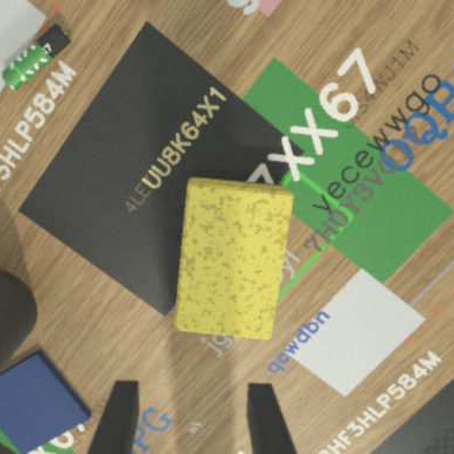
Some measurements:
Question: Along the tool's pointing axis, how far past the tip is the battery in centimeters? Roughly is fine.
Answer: 19 cm.

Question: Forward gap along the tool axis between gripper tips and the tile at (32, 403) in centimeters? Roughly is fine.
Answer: 19 cm.

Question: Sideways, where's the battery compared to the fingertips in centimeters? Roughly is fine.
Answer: Left 10 cm.

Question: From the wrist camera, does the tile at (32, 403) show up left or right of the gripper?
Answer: Left.

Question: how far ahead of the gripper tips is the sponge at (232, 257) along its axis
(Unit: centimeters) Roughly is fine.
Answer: 17 cm.

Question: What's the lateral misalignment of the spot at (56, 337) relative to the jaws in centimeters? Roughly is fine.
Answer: Left 11 cm.

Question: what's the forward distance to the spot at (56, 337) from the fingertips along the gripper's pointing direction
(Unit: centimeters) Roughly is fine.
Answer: 20 cm.

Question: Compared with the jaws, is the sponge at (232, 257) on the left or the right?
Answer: Right.

